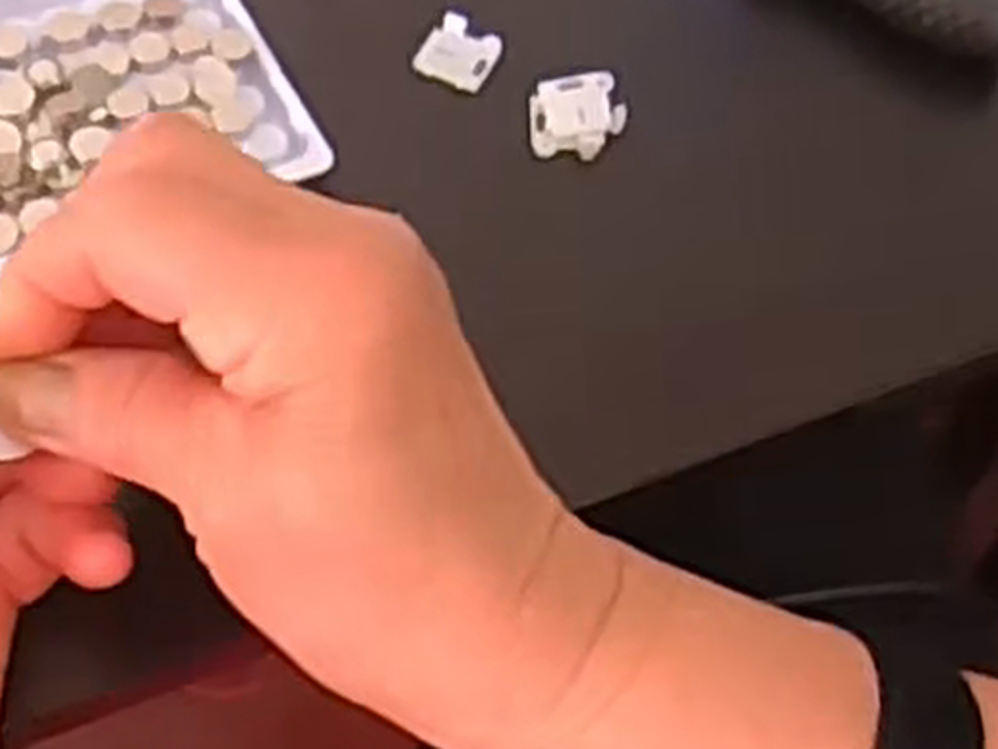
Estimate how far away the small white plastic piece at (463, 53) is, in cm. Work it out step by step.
Endpoints: (426, 36), (491, 75)
Real size ≈ 2.2 cm
Apparent size = sqrt((491 - 426)^2 + (75 - 36)^2) = 76 px
Focal length ≈ 1530 px
Depth = focal length * real size / apparent size = 1530 * 2.2 / 76 = 44.3 cm
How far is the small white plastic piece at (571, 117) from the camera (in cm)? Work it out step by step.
Endpoints: (528, 117), (627, 117)
Real size ≈ 2.7 cm
Apparent size = 627 - 528 = 99 px
Depth = focal length * real size / apparent size = 1530 * 2.7 / 99 = 41.7 cm
